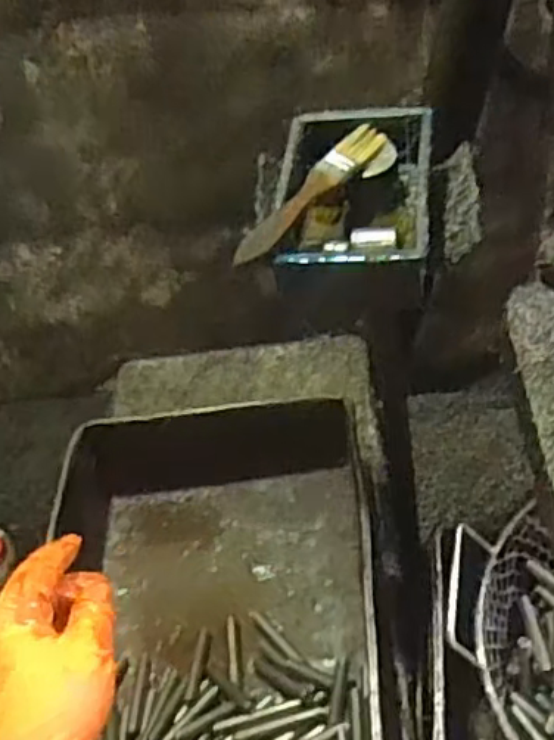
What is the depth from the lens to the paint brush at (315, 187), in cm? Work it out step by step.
Opposite edges: (232, 264), (382, 132)
Physical span parallel to the image plane ~ 12.4 cm
Span in the image = sqrt((382 - 232)**2 + (264 - 132)**2) = 200 px
Focal length ~ 850 px
Depth = focal length * physical span / span in the image = 850 * 12.4 / 200 = 52.7 cm
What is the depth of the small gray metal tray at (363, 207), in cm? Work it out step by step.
Opposite edges: (352, 109), (352, 303)
Physical span parallel to the image plane ~ 12.8 cm
Span in the image = 303 - 109 = 194 px
Depth = focal length * physical span / span in the image = 850 * 12.8 / 194 = 56.1 cm
